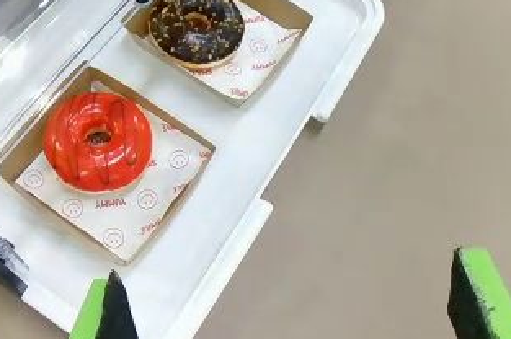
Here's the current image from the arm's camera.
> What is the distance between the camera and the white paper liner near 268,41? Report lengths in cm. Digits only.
59.3
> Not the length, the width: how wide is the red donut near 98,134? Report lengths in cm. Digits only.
9.0
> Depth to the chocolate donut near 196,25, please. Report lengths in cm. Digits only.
56.8
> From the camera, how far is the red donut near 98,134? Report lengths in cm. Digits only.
50.2
